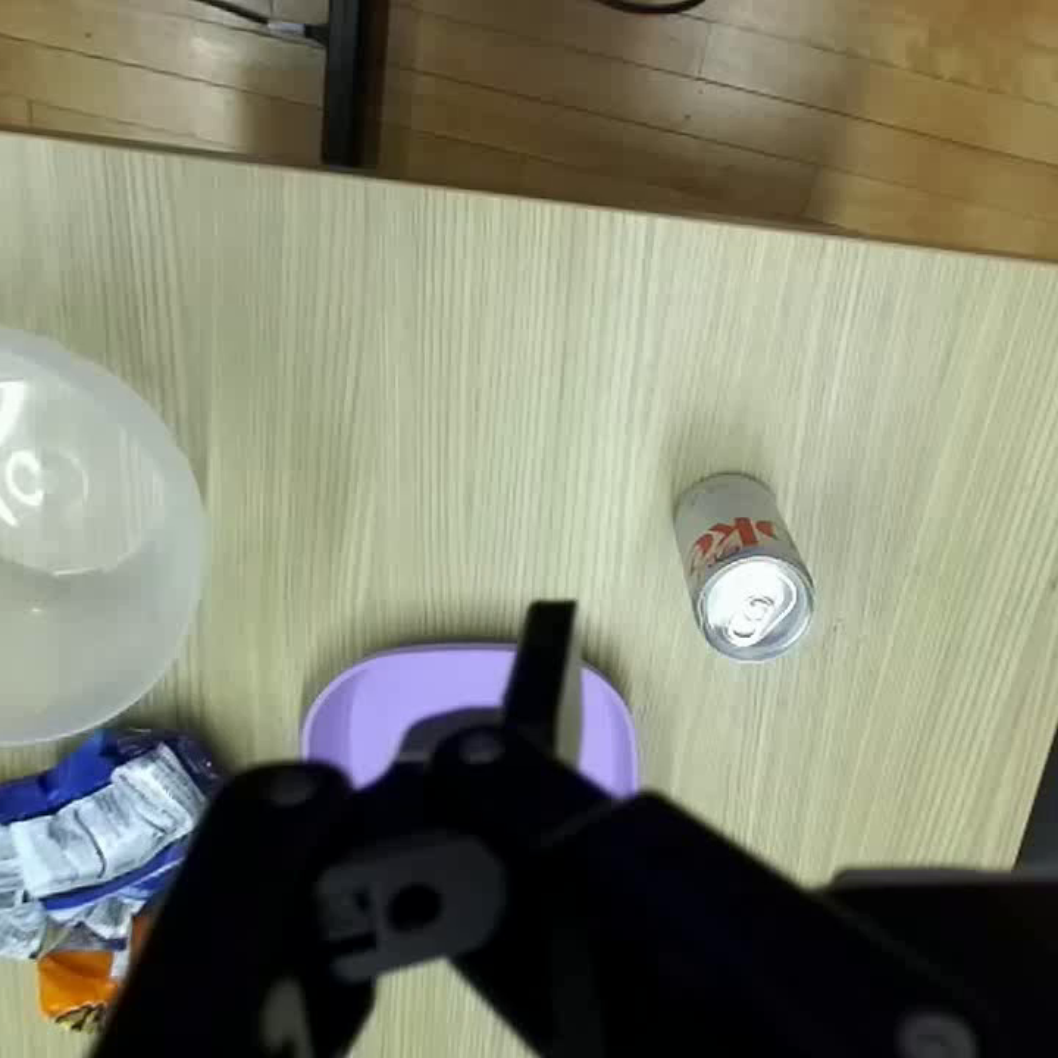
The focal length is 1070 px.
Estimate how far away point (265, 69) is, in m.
1.166
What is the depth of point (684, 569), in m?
0.538
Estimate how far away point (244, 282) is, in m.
0.515
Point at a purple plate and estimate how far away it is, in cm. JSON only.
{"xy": [406, 685], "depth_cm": 60.6}
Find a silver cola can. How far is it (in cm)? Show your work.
Pixel: (747, 575)
Endpoints: (687, 589), (794, 546)
Span in the image = √((794 - 687)² + (589 - 546)²) = 115 px
Physical span ≈ 5.2 cm
Depth = focal length · physical span / span in the image = 1070 · 5.2 / 115 = 48.4 cm
